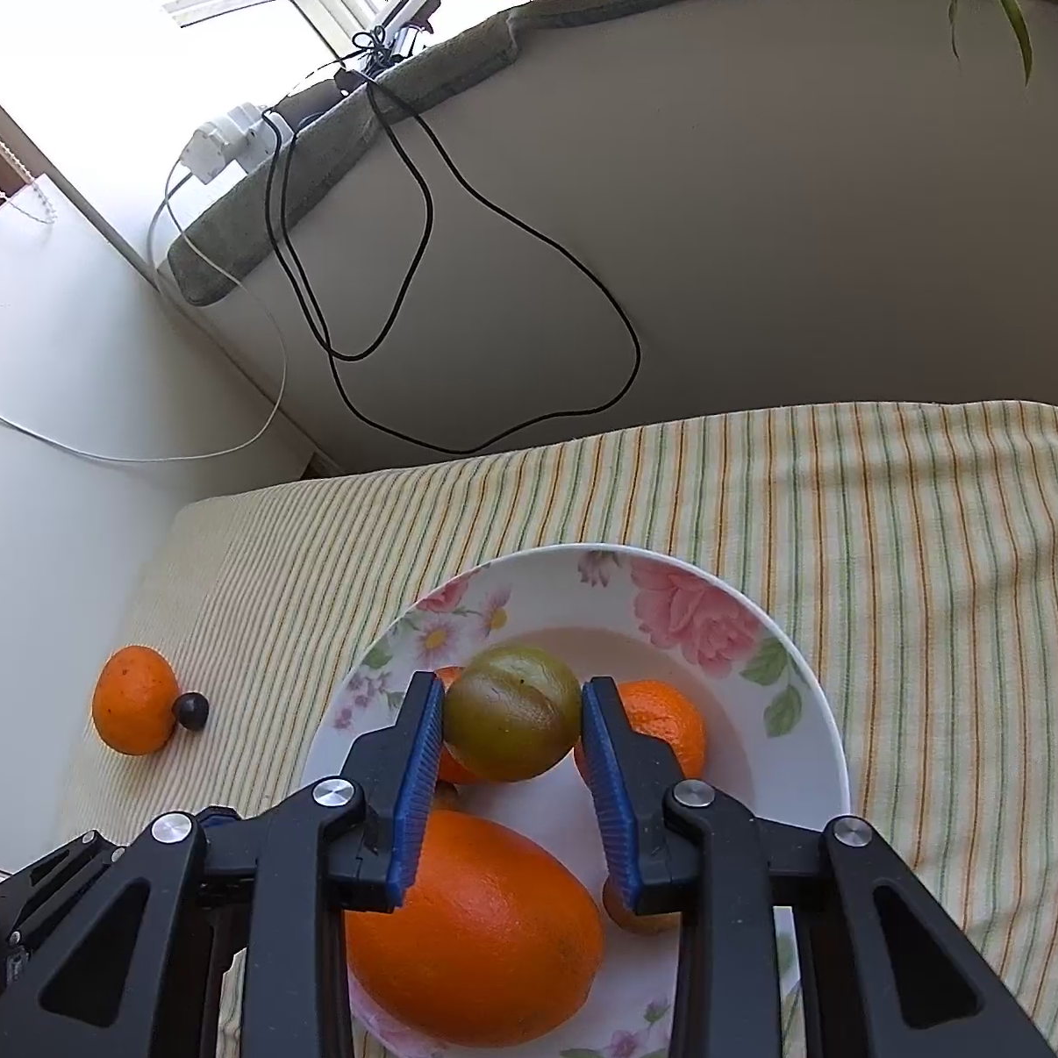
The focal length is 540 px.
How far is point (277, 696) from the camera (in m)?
0.260
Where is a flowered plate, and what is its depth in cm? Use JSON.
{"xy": [811, 702], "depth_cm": 11.6}
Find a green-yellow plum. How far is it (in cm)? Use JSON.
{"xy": [512, 724], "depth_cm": 11.1}
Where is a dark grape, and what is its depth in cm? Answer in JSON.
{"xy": [191, 710], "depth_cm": 27.9}
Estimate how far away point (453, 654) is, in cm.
19.3
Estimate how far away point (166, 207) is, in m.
0.419
